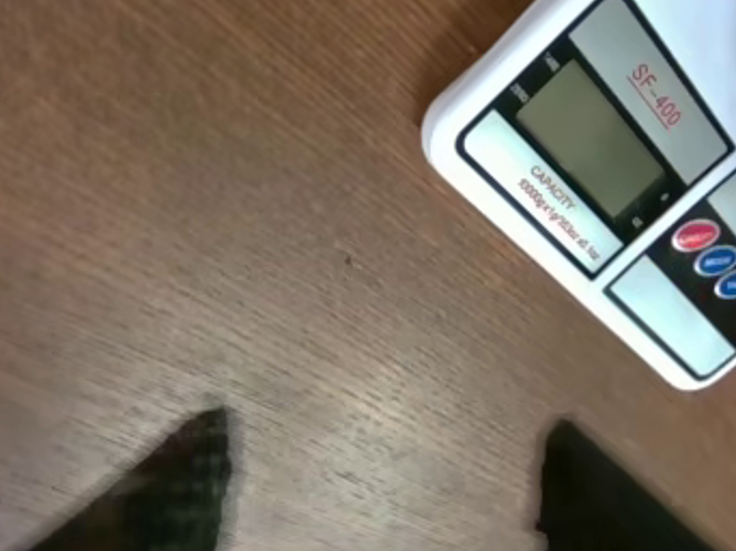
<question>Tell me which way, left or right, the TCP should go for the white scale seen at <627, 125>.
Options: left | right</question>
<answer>right</answer>
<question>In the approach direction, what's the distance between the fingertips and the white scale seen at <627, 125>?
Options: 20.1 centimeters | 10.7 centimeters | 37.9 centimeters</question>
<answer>10.7 centimeters</answer>
